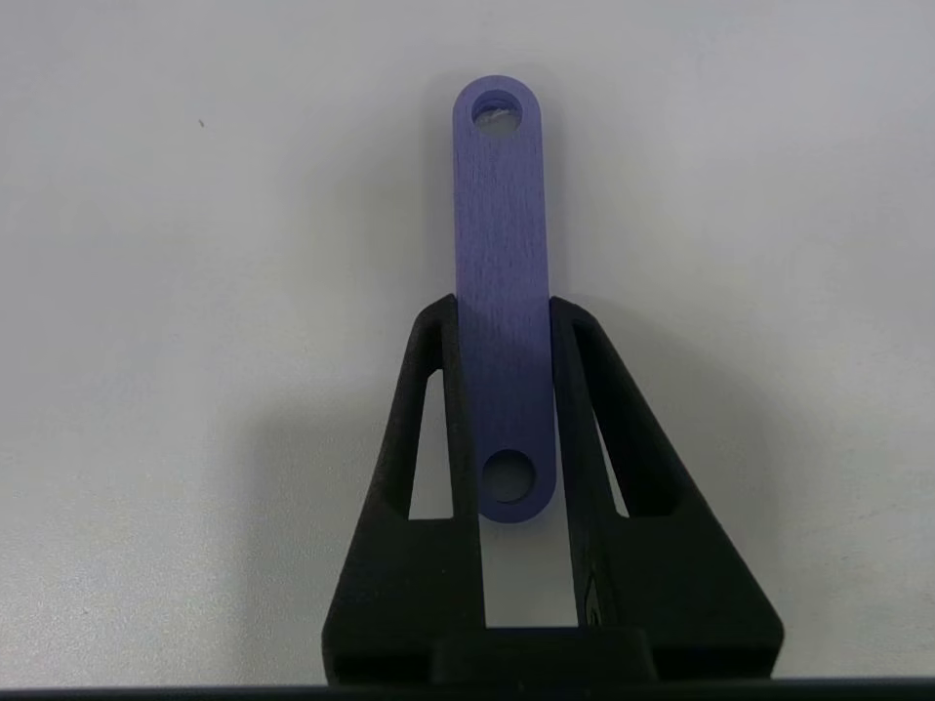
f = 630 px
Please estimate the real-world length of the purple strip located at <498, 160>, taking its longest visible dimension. 8.3 cm
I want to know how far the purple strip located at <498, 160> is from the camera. 11.6 cm
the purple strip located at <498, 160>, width 1.6 cm
